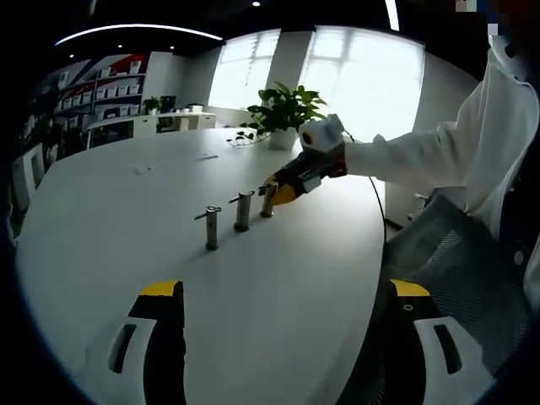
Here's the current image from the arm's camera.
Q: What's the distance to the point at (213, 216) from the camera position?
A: Looks like 206 millimetres.
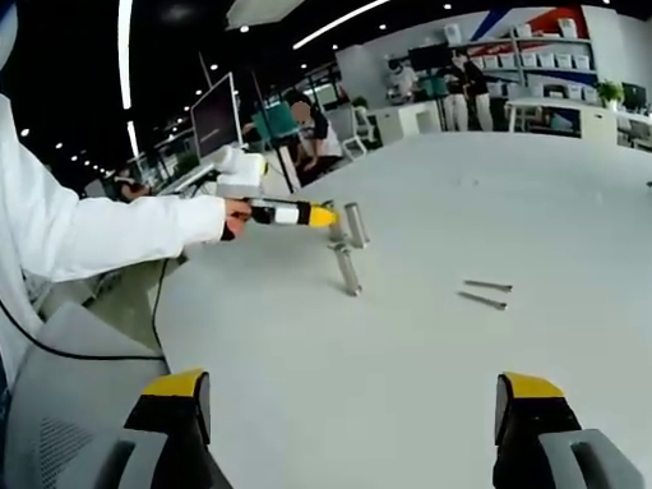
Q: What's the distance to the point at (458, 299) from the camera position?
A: Looks like 245 millimetres.
